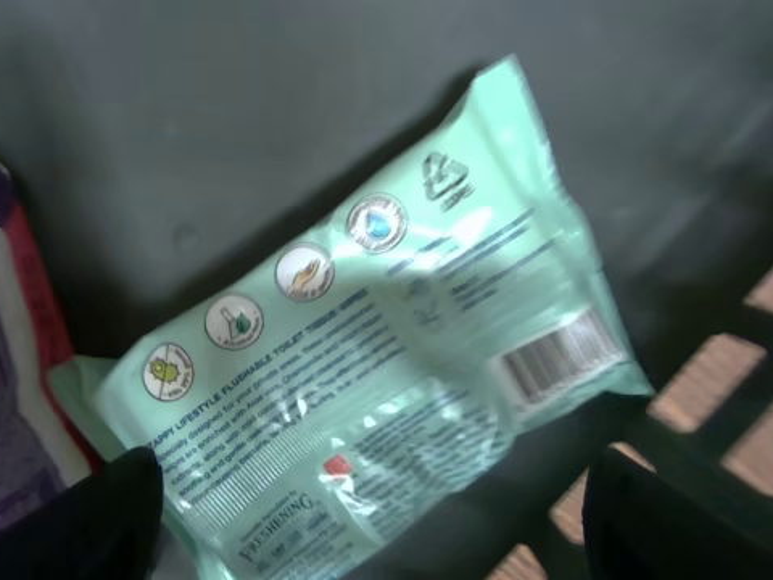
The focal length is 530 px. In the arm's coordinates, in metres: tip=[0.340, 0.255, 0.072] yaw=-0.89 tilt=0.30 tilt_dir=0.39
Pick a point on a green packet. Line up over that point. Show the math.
Green packet: pixel (342, 387)
Where the gripper would land: (349, 419)
Error right in the image: about -0.001 m
Error up in the image: about 0.007 m
Image right, in the arm's axes = (cos(yaw), sin(yaw)) = (cos(-0.89), sin(-0.89)) = (0.629, -0.777)
Image up, in the arm's axes = (-sin(yaw), cos(yaw)) = (0.777, 0.629)
Move = error right * image right + error up * image up = -0.001 * (0.629, -0.777) + 0.007 * (0.777, 0.629) = (0.005, 0.005) m
Goal = tip + move = (0.340, 0.255) + (0.005, 0.005) = (0.345, 0.260) m
Length of the move = sqrt(0.005^2 + 0.005^2) = 0.007 m
Lined up before the move (within 0.02 m)? 0.007 < 0.02, so yes
